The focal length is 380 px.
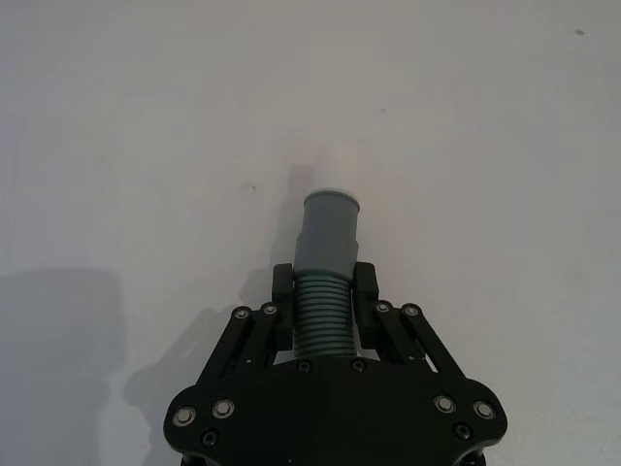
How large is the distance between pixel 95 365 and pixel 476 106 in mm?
231

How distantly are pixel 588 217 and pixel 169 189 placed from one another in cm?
20.8

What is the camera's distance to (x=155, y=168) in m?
0.192

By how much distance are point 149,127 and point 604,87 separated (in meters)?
0.273

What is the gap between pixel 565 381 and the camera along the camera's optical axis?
0.151 meters

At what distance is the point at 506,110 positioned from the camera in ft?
0.714

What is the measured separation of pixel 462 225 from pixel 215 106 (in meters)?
0.144

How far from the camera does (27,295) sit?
0.535ft

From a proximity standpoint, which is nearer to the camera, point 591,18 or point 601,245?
point 601,245

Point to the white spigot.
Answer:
(335,175)

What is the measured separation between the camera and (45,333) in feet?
0.514

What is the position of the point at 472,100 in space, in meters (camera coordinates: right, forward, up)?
(0.094, 0.220, 0.078)

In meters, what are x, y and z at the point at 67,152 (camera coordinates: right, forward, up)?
(-0.124, 0.194, 0.042)

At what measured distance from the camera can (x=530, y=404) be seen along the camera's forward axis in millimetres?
146

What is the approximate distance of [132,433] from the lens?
145mm

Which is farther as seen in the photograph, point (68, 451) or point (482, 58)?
point (482, 58)

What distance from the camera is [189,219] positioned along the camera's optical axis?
18.1 centimetres

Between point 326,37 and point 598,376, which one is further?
point 326,37
